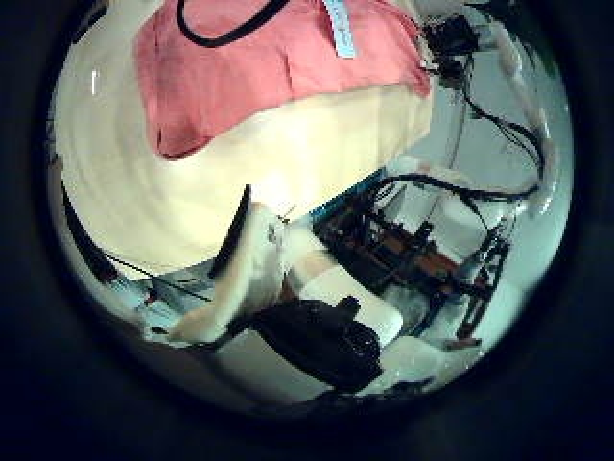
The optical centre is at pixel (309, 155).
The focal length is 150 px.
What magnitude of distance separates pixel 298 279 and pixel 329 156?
0.224m

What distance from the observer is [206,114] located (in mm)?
111

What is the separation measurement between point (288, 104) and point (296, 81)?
0.048 m

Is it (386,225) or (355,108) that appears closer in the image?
(355,108)

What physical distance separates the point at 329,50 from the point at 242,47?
10.4 centimetres

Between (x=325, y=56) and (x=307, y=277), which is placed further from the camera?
(x=307, y=277)

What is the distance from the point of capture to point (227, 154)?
0.172 meters

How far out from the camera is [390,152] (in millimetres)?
415

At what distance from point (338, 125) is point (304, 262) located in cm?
24.7

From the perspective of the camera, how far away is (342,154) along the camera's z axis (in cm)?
29.3

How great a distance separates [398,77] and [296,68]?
0.245 meters

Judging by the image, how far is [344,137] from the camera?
0.914 ft

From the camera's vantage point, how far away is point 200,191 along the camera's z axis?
0.163 m

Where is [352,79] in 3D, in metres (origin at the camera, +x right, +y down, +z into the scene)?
(0.063, -0.112, 0.194)

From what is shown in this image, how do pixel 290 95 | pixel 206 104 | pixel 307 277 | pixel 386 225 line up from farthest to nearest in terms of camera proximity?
pixel 386 225 → pixel 307 277 → pixel 290 95 → pixel 206 104

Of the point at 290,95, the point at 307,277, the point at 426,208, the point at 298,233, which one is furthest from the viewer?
the point at 426,208

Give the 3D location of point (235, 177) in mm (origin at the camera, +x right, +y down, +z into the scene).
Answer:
(-103, 31, 187)

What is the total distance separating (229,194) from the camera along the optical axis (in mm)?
189

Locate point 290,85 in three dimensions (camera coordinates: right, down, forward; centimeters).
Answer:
(-2.0, -7.7, 15.0)

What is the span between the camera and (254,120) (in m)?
0.178

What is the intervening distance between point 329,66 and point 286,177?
0.177m

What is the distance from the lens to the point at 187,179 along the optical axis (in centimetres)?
14.9

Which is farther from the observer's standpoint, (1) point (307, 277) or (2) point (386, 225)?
(2) point (386, 225)
